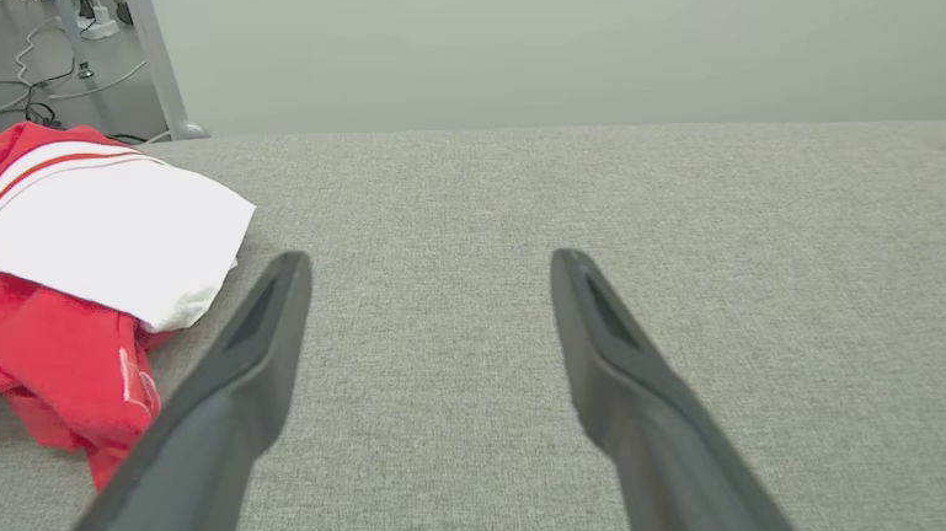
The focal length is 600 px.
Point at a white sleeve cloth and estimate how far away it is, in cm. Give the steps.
Location: (118, 232)
Edge pixels: (18, 192), (227, 273)
Size in the image = sqrt((227 - 18)^2 + (273 - 192)^2) = 224 px
True size: about 10.2 cm
Distance from the camera = focal length * true size / size in the image = 600 * 10.2 / 224 = 27.3 cm
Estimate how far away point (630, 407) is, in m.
0.076
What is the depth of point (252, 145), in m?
0.464
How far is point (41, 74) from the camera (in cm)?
156.4
